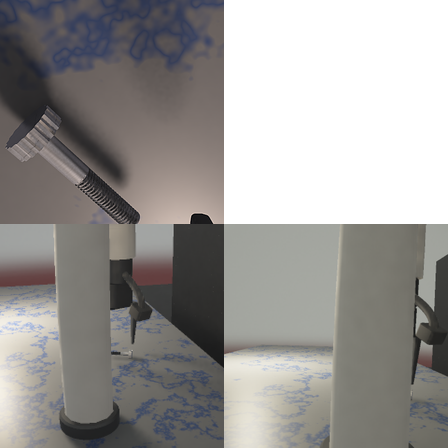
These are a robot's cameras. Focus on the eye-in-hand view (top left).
### lateral delta fingertips to the bolt
Answer in m. Format: JSON Positive means left.
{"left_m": 0.003}

### Distance the end effector must still advance to draw even with the bolt, in m? Format: JSON
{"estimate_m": 0.008}

### In the gripper's camera frame: up or down to point at the bolt? Format: JSON
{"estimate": "up"}

